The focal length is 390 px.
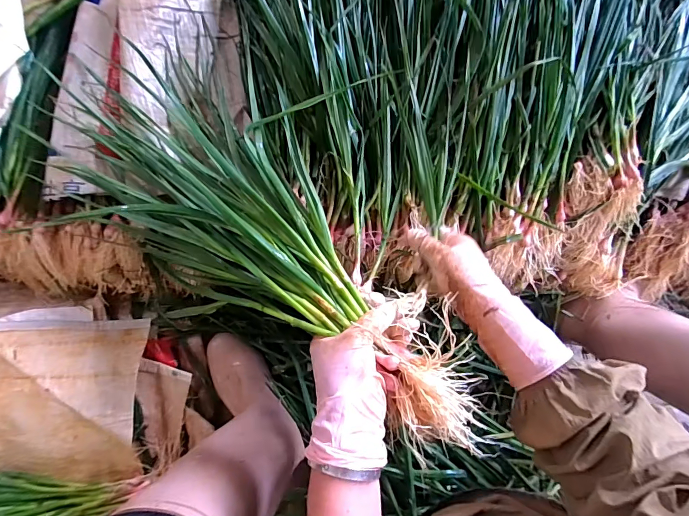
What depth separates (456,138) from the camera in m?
0.490

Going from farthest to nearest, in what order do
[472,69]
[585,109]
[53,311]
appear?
[53,311] > [585,109] > [472,69]

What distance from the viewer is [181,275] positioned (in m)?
0.475

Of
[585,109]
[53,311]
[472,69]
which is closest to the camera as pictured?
[472,69]

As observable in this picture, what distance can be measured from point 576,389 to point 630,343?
282mm

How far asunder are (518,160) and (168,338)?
0.614 metres

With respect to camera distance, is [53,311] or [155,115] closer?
[155,115]

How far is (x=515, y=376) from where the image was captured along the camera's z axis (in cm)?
37.6

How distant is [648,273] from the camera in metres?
0.659

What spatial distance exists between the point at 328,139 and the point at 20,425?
0.603m

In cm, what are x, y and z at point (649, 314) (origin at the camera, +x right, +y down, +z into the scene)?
(43.3, 8.0, 55.2)

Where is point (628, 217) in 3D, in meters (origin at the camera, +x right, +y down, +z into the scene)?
(0.416, -0.060, 0.568)

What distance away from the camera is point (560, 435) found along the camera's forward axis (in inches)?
12.70

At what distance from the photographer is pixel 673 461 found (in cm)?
29.9

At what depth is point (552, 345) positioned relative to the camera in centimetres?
35.9

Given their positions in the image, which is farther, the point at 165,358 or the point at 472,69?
the point at 165,358

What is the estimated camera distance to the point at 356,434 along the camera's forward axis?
31.3 centimetres

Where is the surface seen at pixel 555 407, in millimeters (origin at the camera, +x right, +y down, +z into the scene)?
(180, 127, 331)

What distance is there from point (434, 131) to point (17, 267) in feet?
2.146

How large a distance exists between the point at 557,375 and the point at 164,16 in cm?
64.4

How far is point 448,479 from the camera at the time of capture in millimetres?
562

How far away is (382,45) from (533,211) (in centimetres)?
30.6
